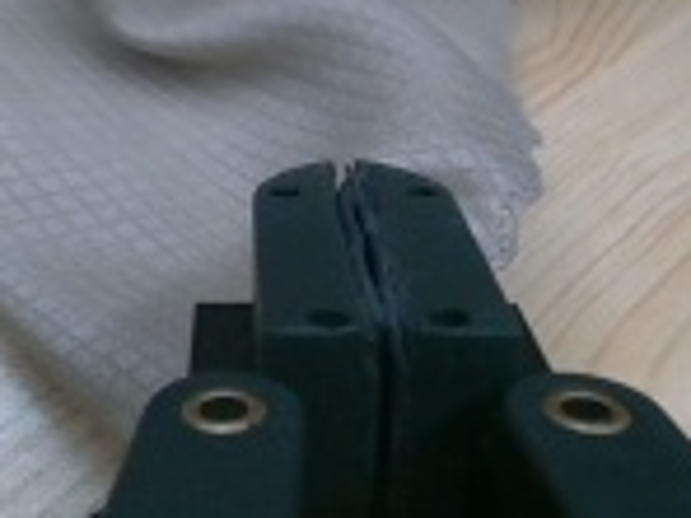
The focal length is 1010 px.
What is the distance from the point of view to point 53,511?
121mm

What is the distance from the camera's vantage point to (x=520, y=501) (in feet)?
0.228

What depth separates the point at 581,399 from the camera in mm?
75

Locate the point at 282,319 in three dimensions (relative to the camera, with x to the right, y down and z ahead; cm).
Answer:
(-0.5, 0.5, 7.8)

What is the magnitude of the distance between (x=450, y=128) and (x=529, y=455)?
7.3 cm

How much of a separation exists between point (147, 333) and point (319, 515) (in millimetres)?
40

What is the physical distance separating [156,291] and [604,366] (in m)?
0.064

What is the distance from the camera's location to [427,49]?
0.142 meters

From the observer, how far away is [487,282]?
0.279ft

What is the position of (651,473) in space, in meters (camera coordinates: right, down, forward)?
(0.019, 0.014, 0.068)

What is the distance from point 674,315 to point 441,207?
0.212 feet

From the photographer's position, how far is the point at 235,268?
0.408ft

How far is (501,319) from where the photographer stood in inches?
3.13

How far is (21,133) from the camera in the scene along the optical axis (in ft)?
0.428

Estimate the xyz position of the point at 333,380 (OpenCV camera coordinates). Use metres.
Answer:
(-0.001, 0.009, 0.078)

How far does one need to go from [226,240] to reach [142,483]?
0.213ft

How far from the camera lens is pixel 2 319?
5.04 inches
